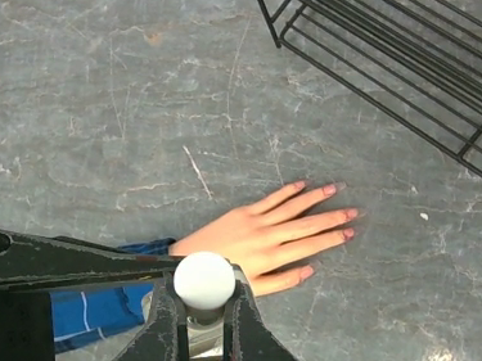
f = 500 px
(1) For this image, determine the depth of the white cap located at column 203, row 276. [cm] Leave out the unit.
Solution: 13.1
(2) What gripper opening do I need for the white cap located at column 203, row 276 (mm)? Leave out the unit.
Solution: 16
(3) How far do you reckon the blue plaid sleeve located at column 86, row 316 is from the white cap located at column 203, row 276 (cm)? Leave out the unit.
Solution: 41.1
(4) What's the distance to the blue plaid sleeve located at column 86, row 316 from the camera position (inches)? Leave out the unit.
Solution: 20.2
